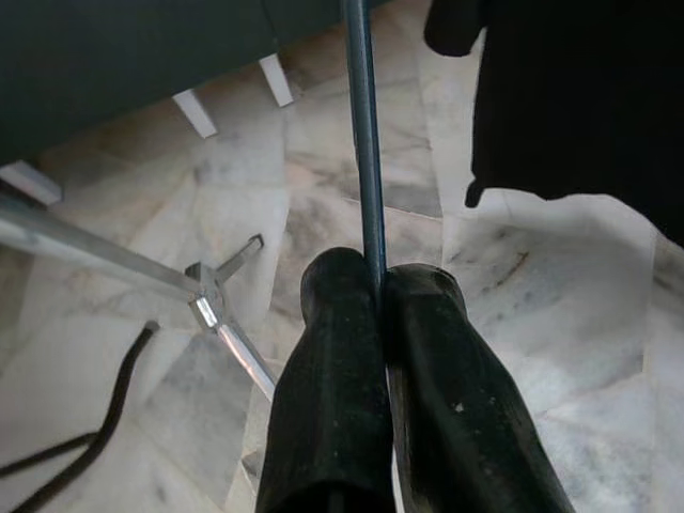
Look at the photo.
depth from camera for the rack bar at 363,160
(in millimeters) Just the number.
88
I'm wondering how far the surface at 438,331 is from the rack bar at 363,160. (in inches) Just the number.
1.5
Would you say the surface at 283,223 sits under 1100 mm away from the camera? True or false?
true
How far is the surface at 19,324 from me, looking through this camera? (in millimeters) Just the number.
870
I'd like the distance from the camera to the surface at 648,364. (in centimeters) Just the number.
65.0
